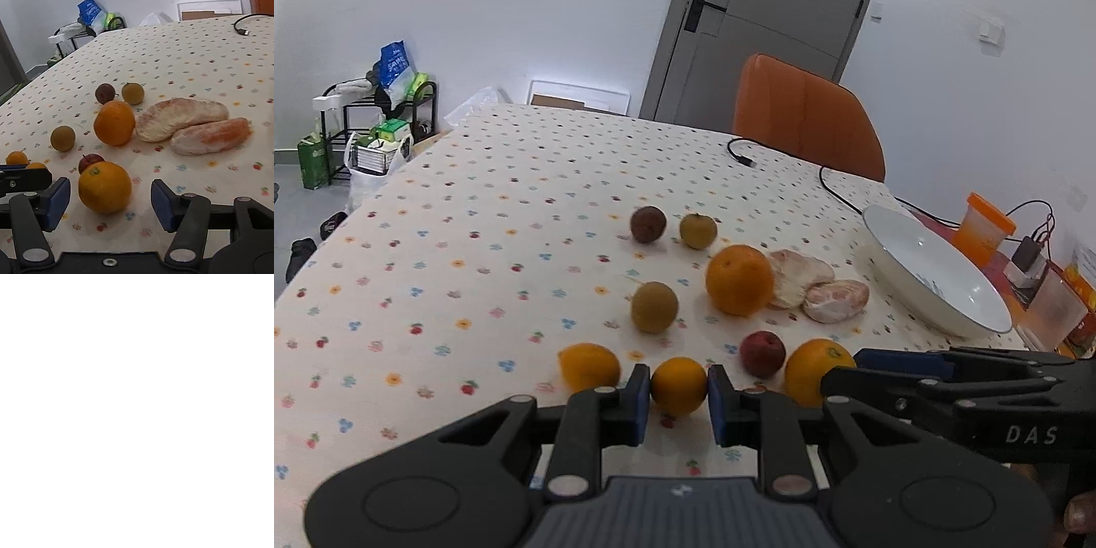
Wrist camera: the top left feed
Question: Which is closer: the small brown-green fruit at [63, 138], the dotted tablecloth at [203, 63]?
1) the small brown-green fruit
2) the dotted tablecloth
Answer: 1

Question: What gripper opening do I need for the large orange at [114, 123]?
1) 0.7 in
2) 1.4 in
3) 3.0 in
4) 6.2 in
Answer: 2

Question: 0.5 in of clearance, enough for the small brown-green fruit at [63, 138]?
1) Yes
2) No
Answer: 2

Question: the depth at the large orange at [114, 123]?
1) 8.8 in
2) 4.3 in
Answer: 1

